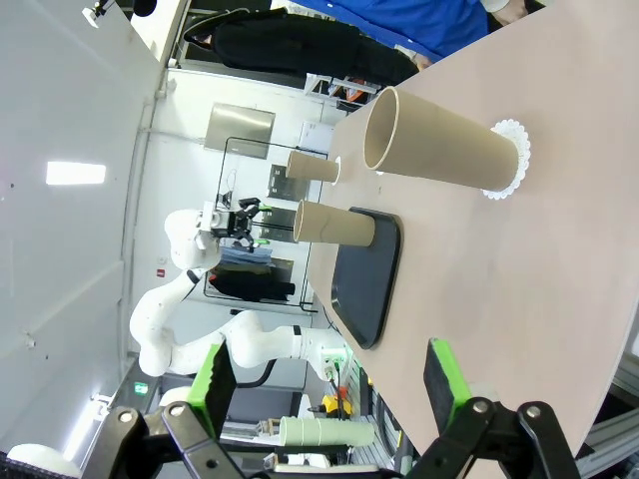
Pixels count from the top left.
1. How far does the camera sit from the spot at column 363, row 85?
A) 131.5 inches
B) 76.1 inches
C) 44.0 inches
A) 131.5 inches
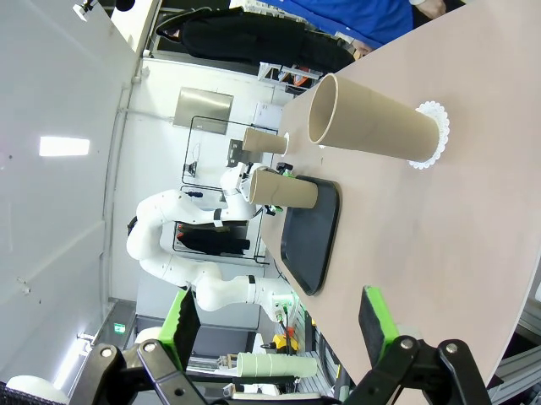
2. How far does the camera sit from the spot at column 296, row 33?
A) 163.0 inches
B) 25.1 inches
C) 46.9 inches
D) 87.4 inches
D) 87.4 inches
